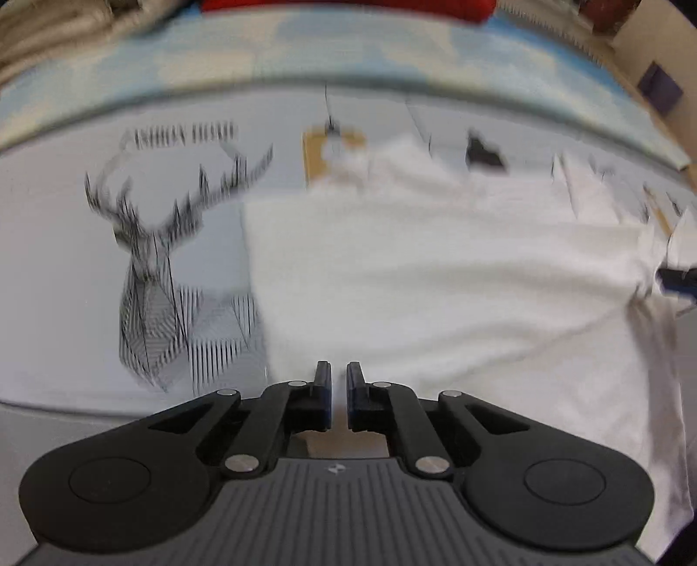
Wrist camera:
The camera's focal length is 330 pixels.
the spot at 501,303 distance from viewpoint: 23.2cm.
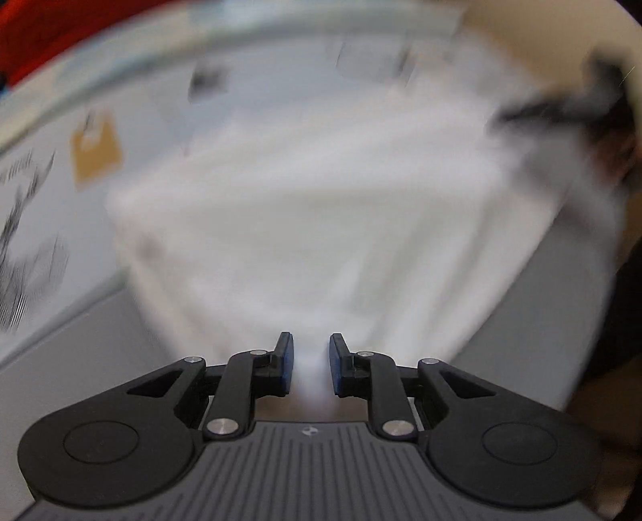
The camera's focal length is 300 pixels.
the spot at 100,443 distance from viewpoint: 4.6cm.
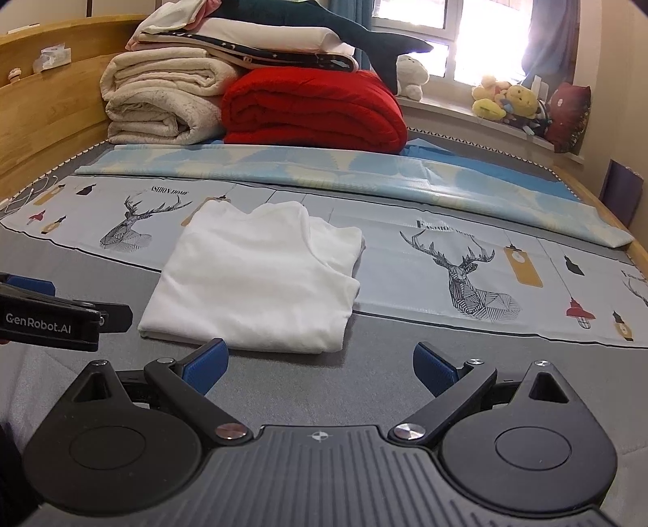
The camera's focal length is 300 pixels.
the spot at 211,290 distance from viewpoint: 35.3cm.
